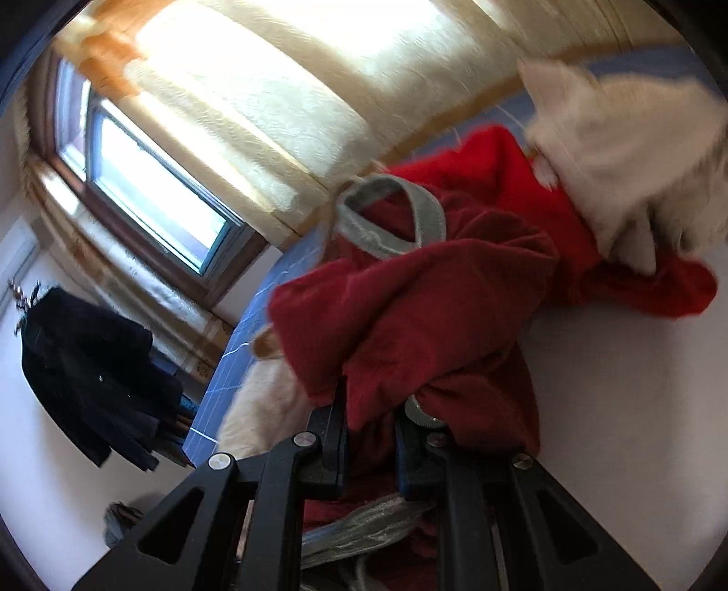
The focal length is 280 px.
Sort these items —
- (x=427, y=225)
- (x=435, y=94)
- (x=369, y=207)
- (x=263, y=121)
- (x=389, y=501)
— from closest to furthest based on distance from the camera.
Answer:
(x=389, y=501) → (x=427, y=225) → (x=369, y=207) → (x=435, y=94) → (x=263, y=121)

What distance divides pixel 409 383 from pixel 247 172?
652 millimetres

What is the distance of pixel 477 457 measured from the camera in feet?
0.231

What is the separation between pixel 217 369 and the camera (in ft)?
1.854

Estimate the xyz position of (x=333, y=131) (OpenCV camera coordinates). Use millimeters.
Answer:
(-65, -349, 454)

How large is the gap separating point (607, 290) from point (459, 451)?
0.293ft

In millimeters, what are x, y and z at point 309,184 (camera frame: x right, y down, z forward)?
(-128, -287, 571)

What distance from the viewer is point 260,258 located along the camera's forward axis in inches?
34.05

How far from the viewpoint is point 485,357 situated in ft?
0.281

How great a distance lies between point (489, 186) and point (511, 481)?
0.108m

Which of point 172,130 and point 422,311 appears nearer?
point 422,311

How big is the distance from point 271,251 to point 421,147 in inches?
22.11

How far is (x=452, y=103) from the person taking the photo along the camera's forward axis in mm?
365

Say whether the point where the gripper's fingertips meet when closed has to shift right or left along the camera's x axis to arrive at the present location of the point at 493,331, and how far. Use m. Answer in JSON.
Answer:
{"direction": "right", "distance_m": 0.038}

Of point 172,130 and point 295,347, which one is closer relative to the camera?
point 295,347

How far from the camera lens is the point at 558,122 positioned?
75mm

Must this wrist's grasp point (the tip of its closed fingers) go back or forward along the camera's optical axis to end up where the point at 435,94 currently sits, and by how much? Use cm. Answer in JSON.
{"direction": "forward", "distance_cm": 22.8}

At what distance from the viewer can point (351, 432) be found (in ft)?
0.296

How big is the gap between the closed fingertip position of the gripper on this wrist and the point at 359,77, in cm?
49.2

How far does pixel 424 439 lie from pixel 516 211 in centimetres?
9.2

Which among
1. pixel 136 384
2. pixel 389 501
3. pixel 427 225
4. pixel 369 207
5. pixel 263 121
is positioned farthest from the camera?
pixel 136 384

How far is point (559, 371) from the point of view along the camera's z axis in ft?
0.317

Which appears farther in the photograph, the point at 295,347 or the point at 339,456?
the point at 295,347

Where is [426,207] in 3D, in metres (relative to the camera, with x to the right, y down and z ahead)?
(0.023, -0.040, 0.099)

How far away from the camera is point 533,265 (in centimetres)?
8.3

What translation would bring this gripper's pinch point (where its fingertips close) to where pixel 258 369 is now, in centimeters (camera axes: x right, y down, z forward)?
(-6.3, -0.4, 2.0)

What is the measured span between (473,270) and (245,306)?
123.3 centimetres
